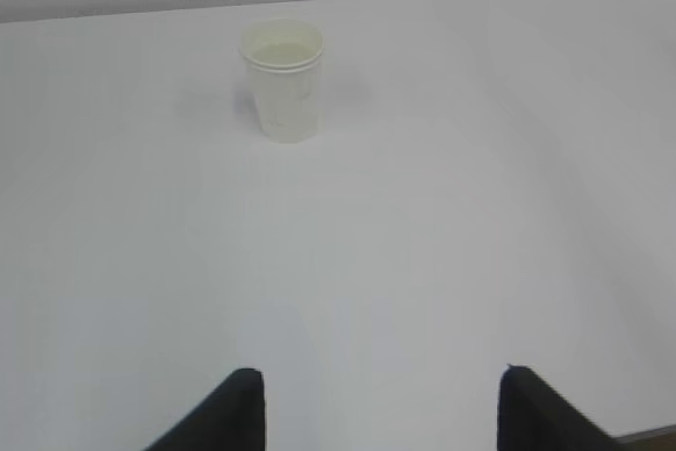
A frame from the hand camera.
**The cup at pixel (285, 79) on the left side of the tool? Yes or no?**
Yes

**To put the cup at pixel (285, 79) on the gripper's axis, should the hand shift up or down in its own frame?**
up

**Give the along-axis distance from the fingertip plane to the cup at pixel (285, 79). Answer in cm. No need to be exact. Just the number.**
39

